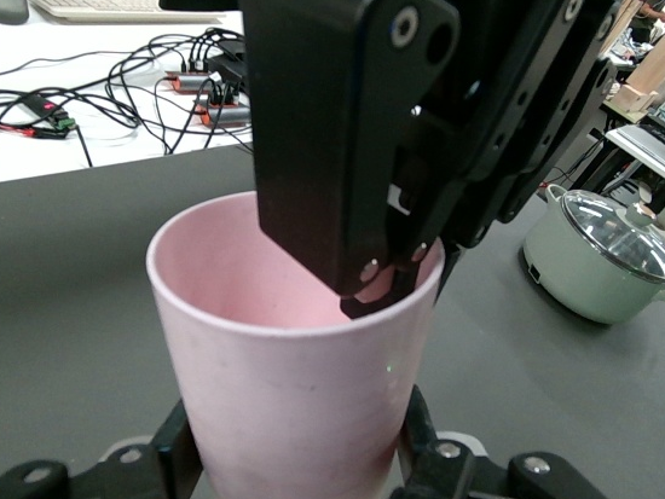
- Between pixel (x=317, y=132) and pixel (x=109, y=149), which is further from where the shot was taken?
= pixel (x=109, y=149)
